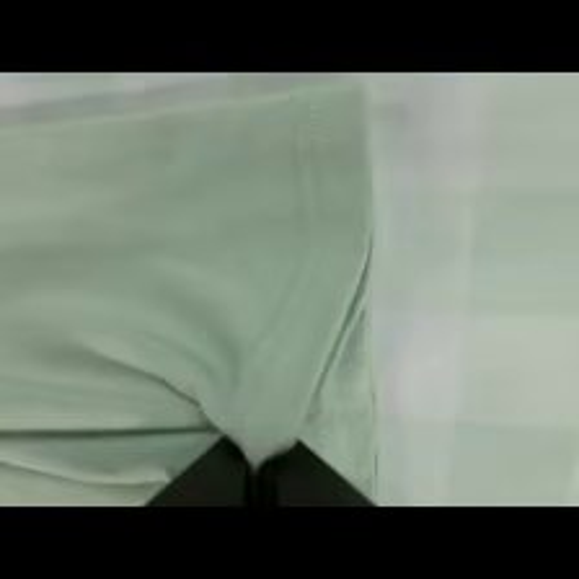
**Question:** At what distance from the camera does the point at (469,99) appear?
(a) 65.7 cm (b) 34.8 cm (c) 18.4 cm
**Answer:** (c)

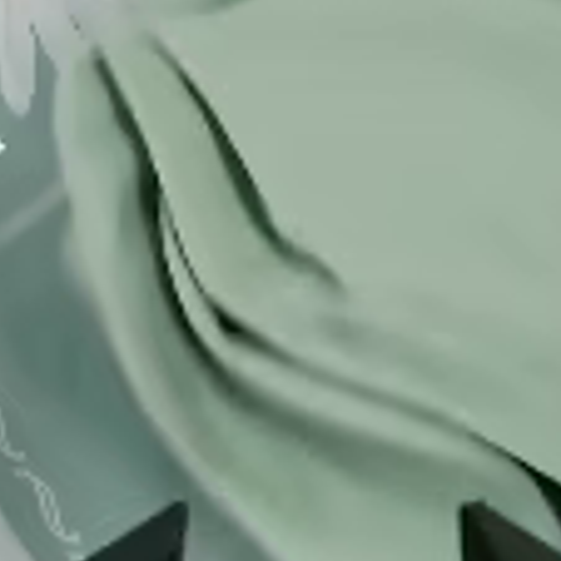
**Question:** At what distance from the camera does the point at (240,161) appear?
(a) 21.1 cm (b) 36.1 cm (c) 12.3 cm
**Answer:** (b)

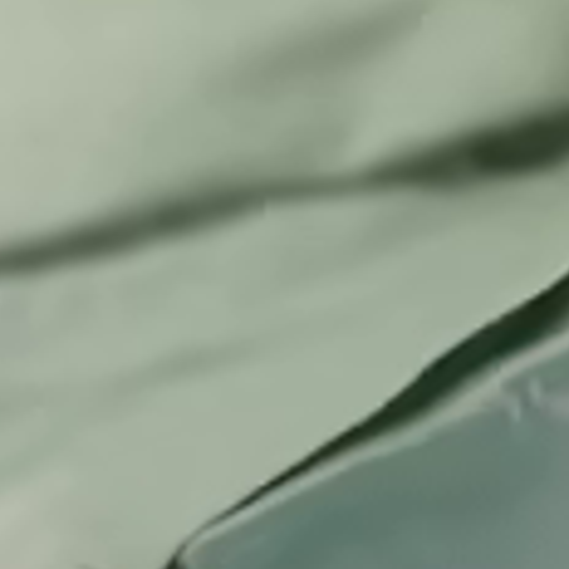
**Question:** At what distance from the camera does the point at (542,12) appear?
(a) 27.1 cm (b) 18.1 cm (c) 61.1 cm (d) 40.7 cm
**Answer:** (a)

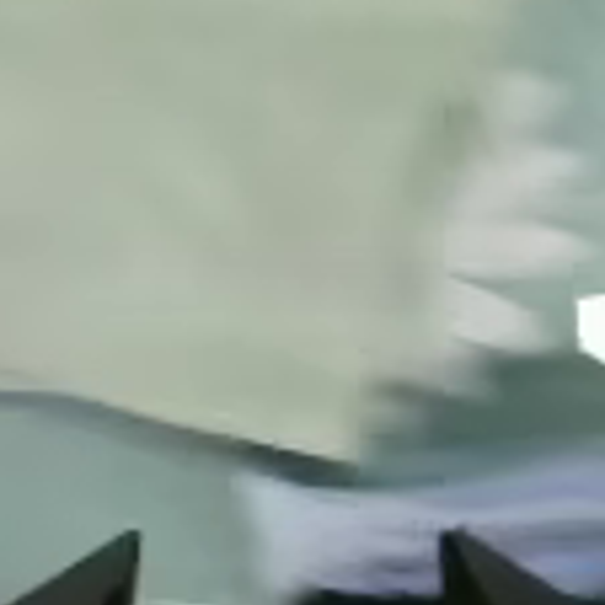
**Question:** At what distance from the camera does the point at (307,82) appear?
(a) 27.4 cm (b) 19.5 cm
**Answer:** (a)

